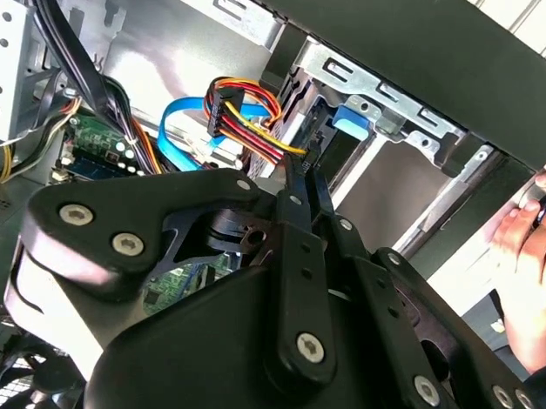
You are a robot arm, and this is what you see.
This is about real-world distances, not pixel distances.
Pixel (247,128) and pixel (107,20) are 0.139 m apart.
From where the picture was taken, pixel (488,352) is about 0.094 m away.
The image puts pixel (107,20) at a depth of 0.220 m.
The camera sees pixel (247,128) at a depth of 0.163 m.
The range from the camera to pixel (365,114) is 0.156 m.
